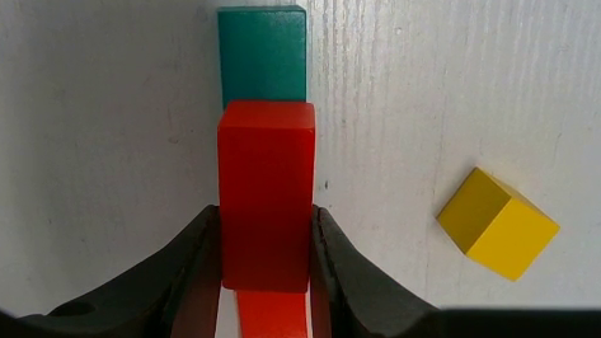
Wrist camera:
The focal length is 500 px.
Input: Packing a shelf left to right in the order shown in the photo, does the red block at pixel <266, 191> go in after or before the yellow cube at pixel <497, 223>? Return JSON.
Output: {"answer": "before"}
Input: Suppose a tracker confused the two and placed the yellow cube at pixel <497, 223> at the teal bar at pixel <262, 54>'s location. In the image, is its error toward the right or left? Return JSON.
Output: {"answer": "left"}
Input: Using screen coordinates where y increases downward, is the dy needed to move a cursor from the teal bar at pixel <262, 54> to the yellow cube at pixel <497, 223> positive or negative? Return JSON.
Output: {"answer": "positive"}
